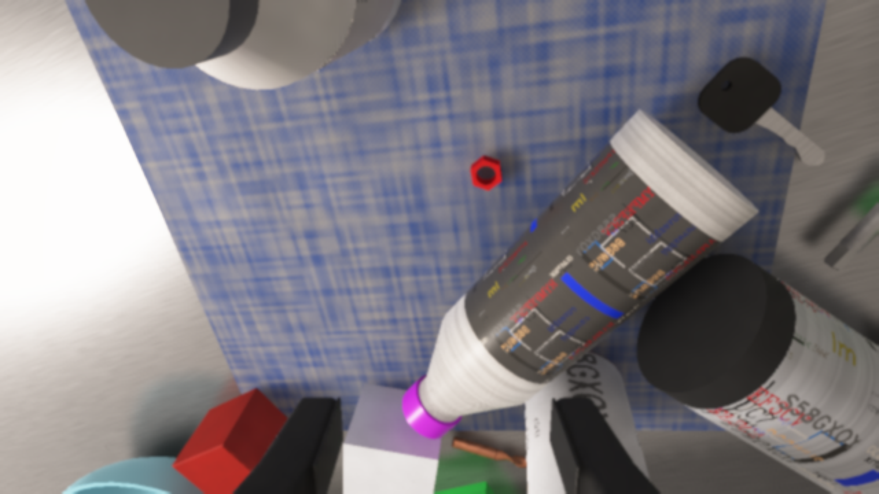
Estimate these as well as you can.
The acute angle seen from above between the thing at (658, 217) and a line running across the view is 55 deg.
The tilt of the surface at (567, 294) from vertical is 71 deg.
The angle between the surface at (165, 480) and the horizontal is 77 deg.
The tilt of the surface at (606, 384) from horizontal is 90 deg.
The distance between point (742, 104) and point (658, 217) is 7.0 centimeters.
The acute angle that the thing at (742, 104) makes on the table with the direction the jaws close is 34 deg.
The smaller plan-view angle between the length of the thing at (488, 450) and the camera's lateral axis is 16 deg.
